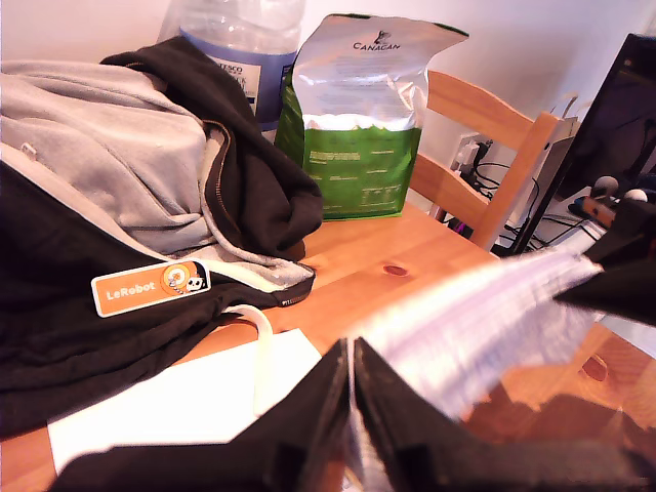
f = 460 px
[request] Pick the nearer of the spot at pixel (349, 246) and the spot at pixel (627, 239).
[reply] the spot at pixel (627, 239)
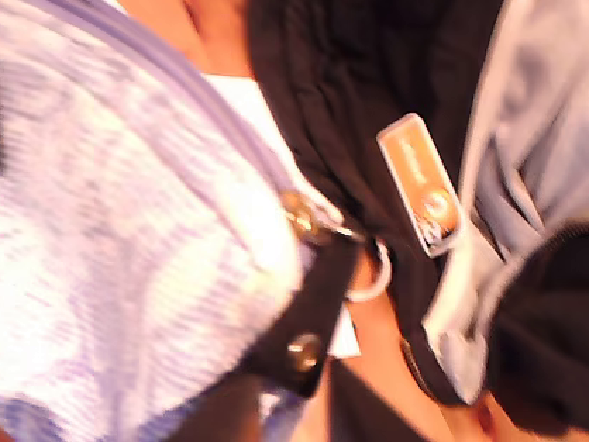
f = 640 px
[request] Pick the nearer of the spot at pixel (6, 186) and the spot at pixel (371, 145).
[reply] the spot at pixel (6, 186)
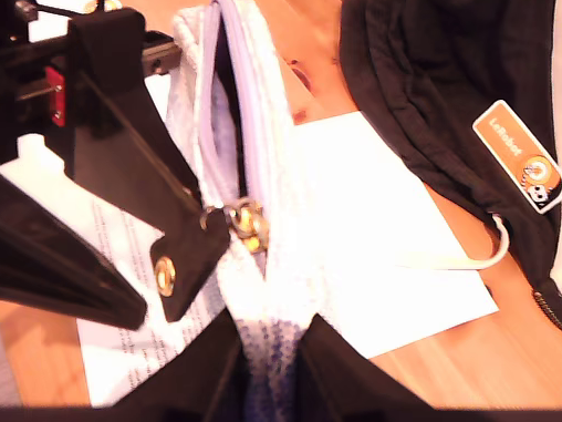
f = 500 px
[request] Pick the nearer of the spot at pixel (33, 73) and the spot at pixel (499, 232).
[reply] the spot at pixel (33, 73)
